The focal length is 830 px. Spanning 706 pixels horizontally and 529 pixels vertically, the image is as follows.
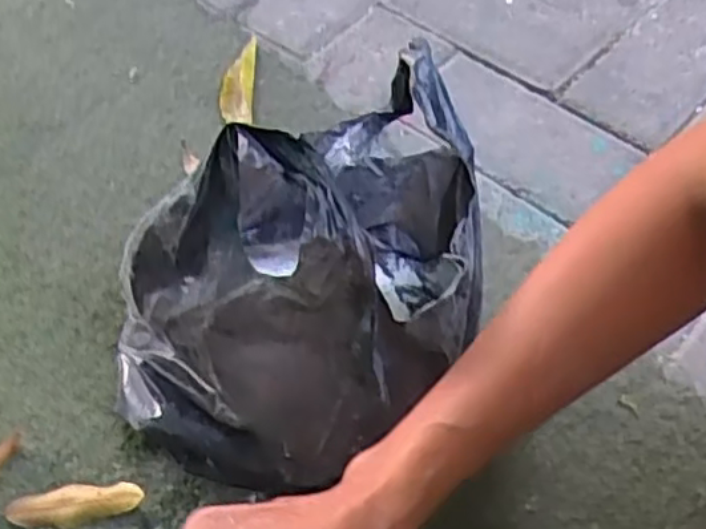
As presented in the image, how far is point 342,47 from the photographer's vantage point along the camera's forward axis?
79.7 centimetres

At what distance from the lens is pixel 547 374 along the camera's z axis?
1.226ft

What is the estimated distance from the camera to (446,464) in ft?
1.203

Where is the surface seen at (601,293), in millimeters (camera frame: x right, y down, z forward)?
(109, 13, 365)

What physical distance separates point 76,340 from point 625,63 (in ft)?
1.740

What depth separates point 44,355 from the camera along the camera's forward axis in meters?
0.601

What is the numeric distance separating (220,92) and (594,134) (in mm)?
329

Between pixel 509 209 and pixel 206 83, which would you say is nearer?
pixel 509 209

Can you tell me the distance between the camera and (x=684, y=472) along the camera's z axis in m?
0.538

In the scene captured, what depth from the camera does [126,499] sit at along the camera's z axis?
0.525 meters

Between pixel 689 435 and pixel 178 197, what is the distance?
0.366 metres

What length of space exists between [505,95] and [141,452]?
439 mm

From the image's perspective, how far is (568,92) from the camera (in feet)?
2.427

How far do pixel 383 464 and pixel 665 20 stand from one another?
0.591m

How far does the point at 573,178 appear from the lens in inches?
26.92

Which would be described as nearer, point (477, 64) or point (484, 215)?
point (484, 215)

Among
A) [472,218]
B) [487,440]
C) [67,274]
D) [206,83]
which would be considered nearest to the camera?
[487,440]

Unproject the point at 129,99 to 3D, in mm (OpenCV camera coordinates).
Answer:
(-207, -153, 765)

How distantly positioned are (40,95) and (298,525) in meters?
0.551

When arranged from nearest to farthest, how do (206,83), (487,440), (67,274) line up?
(487,440) → (67,274) → (206,83)

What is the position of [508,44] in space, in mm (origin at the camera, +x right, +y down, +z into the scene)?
(147, -208, 784)

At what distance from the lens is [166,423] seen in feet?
1.714
